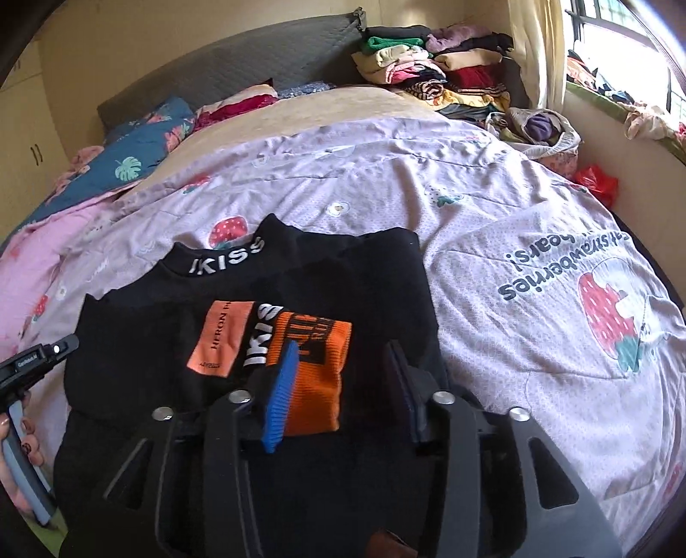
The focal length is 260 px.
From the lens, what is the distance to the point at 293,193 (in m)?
0.364

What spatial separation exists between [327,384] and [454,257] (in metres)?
0.165

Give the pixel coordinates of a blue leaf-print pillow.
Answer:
(128,158)

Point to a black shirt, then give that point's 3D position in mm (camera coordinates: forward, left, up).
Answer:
(343, 274), at (220, -2, 6)

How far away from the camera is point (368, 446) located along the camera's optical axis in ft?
0.437

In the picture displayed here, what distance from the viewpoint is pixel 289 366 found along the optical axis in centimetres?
10.8

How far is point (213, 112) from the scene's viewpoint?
47.22 inches

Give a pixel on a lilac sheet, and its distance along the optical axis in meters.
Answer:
(514, 214), 0.258 meters

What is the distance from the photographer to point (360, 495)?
0.365 feet

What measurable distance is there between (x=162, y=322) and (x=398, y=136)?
0.513 m

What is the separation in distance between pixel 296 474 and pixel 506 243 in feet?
0.909

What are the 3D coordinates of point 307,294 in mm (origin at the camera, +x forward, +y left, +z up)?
(218, 28, -10)

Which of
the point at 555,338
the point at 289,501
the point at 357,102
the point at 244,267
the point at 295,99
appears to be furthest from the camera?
the point at 295,99

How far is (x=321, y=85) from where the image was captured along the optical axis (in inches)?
53.16

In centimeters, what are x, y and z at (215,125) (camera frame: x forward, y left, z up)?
(113.9, 68.9, 85.7)

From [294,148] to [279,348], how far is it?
45.8 cm

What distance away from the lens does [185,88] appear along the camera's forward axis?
123.7 cm

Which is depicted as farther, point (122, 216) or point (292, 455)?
point (122, 216)

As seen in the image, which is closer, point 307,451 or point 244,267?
point 307,451

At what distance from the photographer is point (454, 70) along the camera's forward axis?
1.019 meters

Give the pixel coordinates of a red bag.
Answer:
[598, 183]
